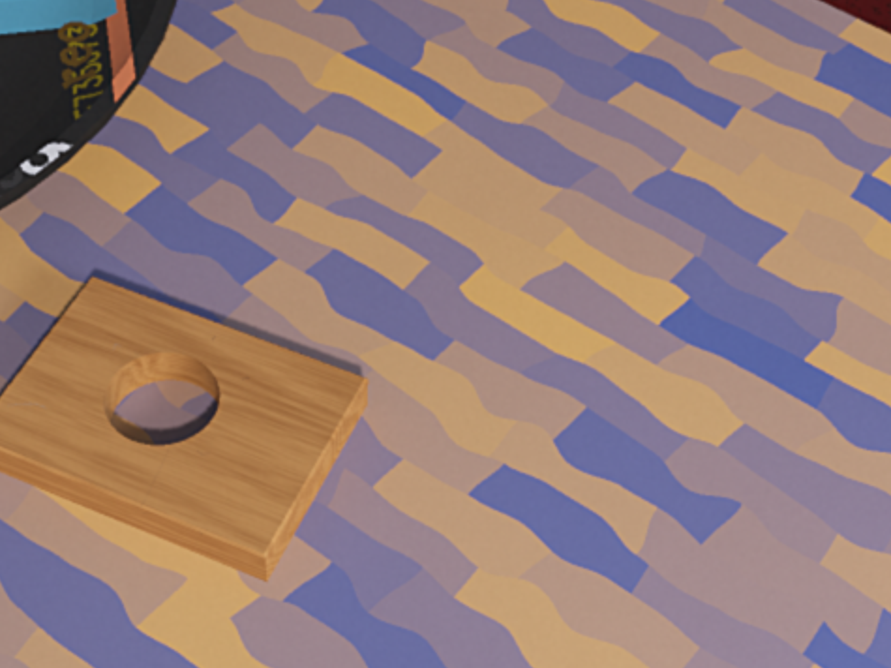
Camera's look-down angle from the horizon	51°
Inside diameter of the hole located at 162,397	0.8 in
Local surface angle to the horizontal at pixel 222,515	0°
